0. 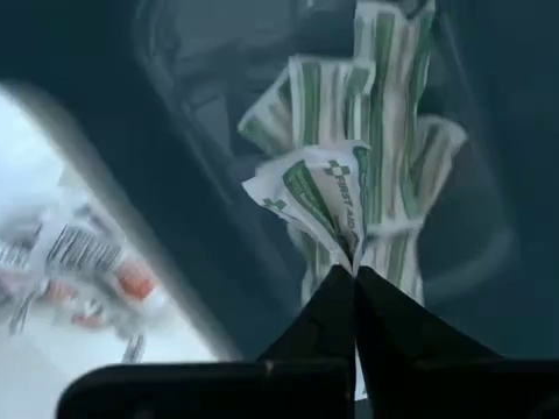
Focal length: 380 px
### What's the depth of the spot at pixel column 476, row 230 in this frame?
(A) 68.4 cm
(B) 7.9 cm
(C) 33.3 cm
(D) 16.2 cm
D

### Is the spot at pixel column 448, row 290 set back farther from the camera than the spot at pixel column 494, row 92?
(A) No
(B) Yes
B

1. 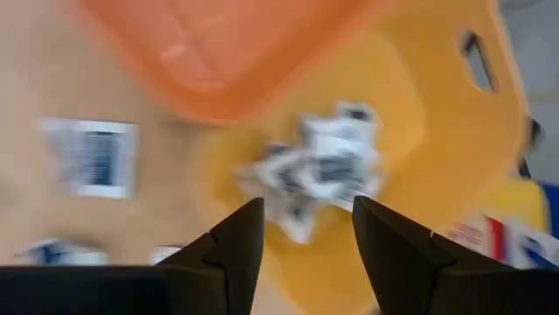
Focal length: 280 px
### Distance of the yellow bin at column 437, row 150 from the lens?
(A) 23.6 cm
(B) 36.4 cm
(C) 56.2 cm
A

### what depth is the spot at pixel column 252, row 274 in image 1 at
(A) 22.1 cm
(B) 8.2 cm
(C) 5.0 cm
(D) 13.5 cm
B

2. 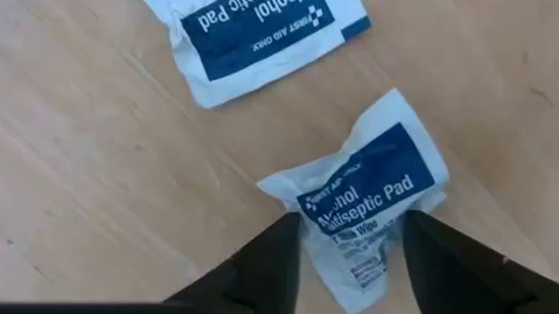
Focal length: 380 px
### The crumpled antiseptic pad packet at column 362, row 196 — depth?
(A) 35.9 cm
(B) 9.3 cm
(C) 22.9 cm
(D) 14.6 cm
B

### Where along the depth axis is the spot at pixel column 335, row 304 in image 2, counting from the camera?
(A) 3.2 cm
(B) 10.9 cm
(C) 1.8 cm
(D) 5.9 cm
B

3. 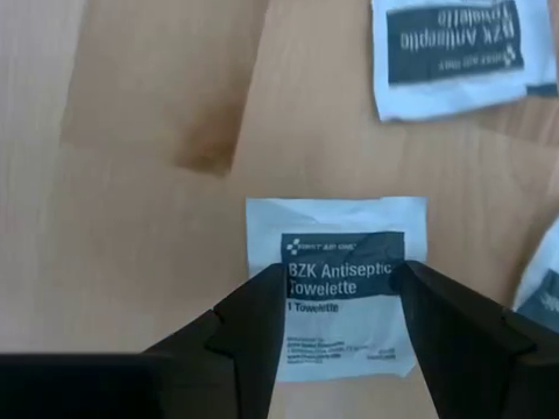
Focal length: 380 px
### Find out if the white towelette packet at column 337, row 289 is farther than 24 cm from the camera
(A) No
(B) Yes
A

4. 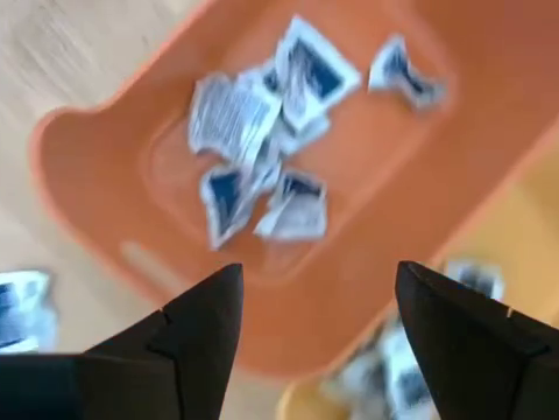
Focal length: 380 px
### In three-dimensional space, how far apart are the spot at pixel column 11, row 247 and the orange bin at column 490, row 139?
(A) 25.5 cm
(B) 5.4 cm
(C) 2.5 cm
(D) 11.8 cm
A

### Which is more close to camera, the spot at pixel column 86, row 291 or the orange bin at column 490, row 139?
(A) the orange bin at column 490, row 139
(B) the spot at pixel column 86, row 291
A

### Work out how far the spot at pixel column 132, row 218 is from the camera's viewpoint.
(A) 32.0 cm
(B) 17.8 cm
B

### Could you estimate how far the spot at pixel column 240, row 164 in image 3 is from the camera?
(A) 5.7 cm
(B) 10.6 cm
B

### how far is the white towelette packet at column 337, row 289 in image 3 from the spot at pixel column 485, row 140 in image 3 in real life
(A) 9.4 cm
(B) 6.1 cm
B

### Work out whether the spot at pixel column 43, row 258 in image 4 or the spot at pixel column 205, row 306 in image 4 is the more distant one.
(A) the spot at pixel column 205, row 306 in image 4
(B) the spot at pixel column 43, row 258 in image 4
B

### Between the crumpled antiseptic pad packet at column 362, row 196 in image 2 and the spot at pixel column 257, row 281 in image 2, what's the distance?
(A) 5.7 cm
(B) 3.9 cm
B

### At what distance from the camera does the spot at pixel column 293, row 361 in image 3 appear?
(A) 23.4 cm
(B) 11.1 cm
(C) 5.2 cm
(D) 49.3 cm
B

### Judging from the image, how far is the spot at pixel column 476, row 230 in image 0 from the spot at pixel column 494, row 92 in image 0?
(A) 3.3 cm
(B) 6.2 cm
B

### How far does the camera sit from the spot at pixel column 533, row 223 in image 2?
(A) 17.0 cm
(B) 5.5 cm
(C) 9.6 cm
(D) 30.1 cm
C

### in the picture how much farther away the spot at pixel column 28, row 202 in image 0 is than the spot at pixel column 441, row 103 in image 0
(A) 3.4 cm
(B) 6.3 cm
A

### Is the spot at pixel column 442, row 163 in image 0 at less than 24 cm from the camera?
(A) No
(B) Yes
B

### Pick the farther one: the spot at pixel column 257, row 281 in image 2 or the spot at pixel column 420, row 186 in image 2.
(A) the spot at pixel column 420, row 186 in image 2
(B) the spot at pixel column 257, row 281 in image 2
A

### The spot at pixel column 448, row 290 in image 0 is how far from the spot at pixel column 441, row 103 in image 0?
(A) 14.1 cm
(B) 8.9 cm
B

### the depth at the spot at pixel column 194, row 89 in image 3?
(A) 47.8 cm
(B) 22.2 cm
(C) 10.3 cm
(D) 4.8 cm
C

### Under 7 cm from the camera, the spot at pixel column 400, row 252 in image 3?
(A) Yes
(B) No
B

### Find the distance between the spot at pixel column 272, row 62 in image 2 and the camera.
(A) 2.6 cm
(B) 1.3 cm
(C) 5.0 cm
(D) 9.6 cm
D

